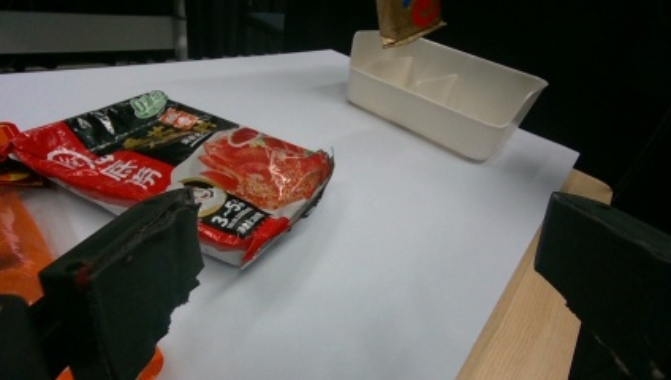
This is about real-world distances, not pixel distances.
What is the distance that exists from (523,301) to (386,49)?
1.245ft

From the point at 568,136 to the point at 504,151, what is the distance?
19.3 cm

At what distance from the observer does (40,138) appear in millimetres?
233

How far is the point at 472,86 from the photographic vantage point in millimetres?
493

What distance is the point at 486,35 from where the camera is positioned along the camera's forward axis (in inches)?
25.95

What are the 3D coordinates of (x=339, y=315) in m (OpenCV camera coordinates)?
(0.002, 0.074, 0.202)

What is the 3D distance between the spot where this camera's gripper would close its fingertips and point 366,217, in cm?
17.3

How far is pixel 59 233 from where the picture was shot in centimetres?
20.8

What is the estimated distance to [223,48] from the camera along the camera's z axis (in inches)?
99.91

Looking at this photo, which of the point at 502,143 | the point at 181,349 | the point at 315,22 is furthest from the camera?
the point at 315,22

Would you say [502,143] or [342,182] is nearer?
[342,182]

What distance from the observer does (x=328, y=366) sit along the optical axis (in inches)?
6.94

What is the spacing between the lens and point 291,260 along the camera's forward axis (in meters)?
0.230

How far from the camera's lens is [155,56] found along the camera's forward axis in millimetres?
1764

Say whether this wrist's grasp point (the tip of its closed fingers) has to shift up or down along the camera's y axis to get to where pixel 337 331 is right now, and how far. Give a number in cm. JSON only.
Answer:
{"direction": "down", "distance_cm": 7.2}

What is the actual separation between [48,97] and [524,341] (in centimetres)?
46.5

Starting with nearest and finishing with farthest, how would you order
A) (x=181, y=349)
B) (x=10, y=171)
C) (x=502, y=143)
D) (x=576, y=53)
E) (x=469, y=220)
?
(x=181, y=349) < (x=10, y=171) < (x=469, y=220) < (x=502, y=143) < (x=576, y=53)

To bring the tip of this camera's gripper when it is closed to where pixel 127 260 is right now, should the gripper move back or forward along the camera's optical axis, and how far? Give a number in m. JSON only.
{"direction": "back", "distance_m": 0.051}

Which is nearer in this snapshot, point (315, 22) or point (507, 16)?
point (507, 16)

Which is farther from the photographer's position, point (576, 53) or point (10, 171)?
point (576, 53)

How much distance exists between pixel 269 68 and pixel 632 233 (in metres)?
0.553

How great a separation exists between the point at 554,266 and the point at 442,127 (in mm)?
352

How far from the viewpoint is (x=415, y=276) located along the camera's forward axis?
24.2 cm

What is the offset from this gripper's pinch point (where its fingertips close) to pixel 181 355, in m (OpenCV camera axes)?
(-0.085, 0.073, 0.052)

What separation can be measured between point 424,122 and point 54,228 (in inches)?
14.58

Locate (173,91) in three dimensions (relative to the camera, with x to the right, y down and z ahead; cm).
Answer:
(-19.4, -11.9, 40.9)

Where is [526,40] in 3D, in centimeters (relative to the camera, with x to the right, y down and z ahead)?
(33.8, -26.6, 60.5)
